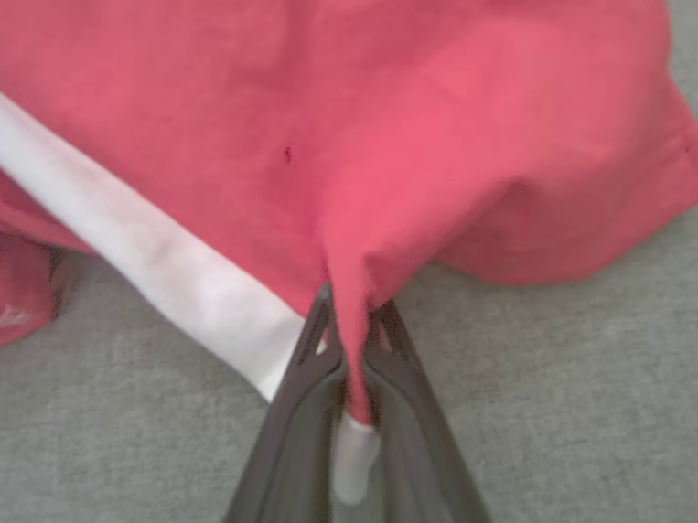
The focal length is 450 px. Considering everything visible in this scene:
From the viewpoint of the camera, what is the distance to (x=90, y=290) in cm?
11.7

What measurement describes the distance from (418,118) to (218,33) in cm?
5.4

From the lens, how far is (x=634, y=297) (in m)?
0.11

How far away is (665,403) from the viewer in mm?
100

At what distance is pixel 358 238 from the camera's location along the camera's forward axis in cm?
9.0

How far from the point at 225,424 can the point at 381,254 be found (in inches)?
2.18

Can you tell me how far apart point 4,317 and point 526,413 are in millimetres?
125

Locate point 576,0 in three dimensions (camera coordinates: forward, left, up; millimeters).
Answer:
(98, -51, 59)

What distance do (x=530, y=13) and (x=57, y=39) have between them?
0.12 meters

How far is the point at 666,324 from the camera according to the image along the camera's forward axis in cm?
10.6

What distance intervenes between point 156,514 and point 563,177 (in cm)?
11.3

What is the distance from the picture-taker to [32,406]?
0.11 meters

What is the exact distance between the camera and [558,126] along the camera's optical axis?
0.297 ft

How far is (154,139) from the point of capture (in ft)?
0.35

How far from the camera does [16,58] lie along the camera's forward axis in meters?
0.11

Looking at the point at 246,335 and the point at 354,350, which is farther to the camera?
the point at 246,335

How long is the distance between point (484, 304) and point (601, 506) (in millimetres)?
50

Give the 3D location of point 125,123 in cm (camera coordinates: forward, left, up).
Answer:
(10.8, 5.4, 3.4)

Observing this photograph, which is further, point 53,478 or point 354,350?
point 53,478

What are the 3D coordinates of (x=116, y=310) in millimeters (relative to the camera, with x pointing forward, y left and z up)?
(115, 60, -13)
